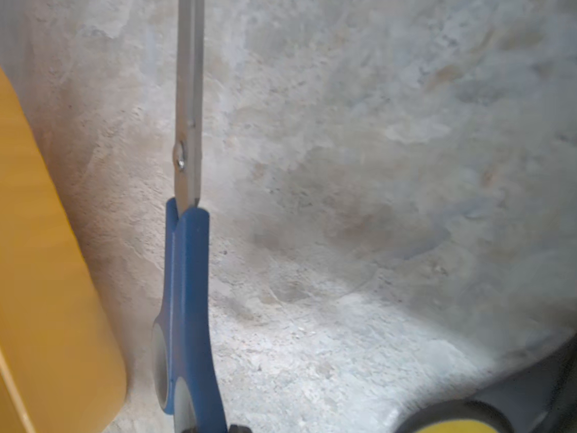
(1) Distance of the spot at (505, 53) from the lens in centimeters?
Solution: About 11.0 cm.
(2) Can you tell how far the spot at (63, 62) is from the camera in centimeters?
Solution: About 19.4 cm.
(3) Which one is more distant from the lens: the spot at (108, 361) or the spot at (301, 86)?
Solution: The spot at (108, 361).
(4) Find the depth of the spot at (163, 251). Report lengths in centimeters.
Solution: About 17.1 cm.
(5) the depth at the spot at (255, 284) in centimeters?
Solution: About 15.0 cm.
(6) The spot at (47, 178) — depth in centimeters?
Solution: About 16.7 cm.
